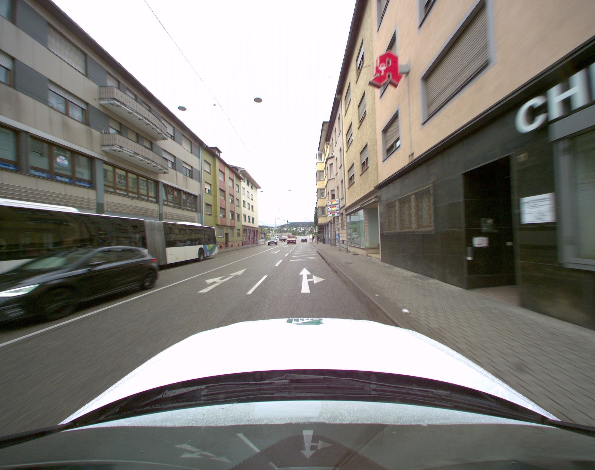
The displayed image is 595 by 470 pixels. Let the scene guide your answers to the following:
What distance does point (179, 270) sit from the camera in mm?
12123

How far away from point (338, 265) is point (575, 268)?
8.64m

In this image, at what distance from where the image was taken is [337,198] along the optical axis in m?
25.5

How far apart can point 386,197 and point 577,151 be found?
6.94 m

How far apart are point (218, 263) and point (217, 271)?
4.13 metres

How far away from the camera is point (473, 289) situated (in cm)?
542

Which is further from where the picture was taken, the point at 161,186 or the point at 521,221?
the point at 161,186

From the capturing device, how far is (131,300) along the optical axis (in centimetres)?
604

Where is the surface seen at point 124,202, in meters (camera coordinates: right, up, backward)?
(-12.86, 2.26, -16.18)

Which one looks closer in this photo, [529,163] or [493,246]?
[529,163]

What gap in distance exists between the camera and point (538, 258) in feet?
12.2

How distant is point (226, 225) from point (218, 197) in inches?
210

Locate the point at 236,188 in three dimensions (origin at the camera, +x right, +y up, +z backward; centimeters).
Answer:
(-1245, 851, -4219)

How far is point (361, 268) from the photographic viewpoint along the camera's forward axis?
10046mm

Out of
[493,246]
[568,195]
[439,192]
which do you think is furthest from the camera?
[439,192]

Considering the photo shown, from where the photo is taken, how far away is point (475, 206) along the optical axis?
5439 mm

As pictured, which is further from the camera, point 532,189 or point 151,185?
point 151,185

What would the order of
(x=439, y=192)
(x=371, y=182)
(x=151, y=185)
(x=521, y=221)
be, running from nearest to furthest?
1. (x=521, y=221)
2. (x=439, y=192)
3. (x=371, y=182)
4. (x=151, y=185)

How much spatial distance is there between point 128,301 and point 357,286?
6.43 meters

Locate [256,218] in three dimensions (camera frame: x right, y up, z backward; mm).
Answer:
(-12454, 4042, -61058)

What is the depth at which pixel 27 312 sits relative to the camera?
4.44 metres

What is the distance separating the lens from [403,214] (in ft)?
29.4

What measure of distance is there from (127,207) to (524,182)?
68.8 ft
